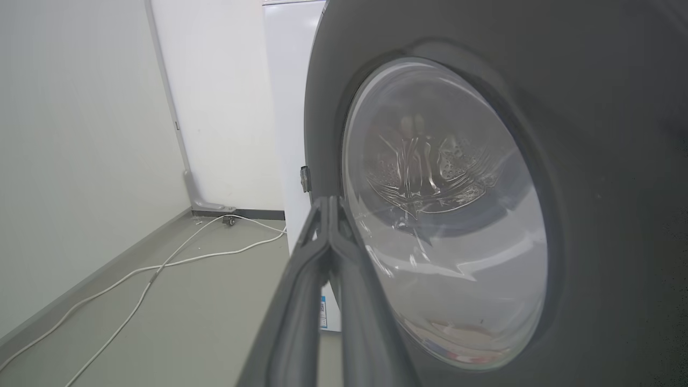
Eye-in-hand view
What's the range from the camera to pixel [96, 331] in inches? 28.3 in
Which is farther away in this picture, pixel [288, 207] or pixel [81, 231]? Pixel [81, 231]
Identify whichever of pixel [113, 251] and pixel [286, 143] lies farther from the camera. Pixel [113, 251]
Pixel [274, 277] is how far from the camera in inches? 35.6 in
I need to know if pixel [184, 41] is closer than 93 in to the camera. (Y/N) Y
